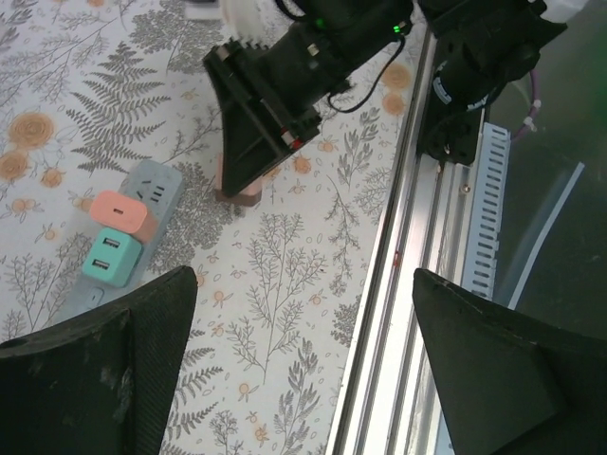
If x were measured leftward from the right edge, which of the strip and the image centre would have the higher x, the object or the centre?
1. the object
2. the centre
1
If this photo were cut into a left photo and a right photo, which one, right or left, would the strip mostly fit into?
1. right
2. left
2
